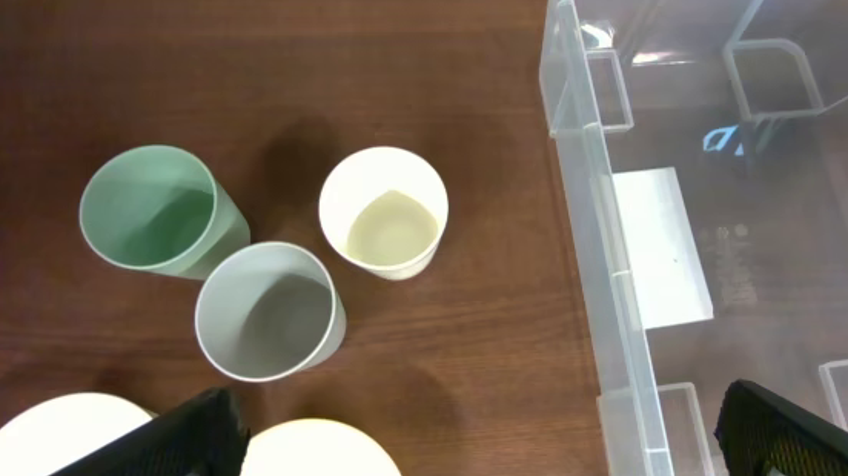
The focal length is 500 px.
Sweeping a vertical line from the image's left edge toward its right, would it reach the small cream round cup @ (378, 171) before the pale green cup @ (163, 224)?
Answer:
no
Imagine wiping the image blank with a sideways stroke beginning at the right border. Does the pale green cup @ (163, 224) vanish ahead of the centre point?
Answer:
no
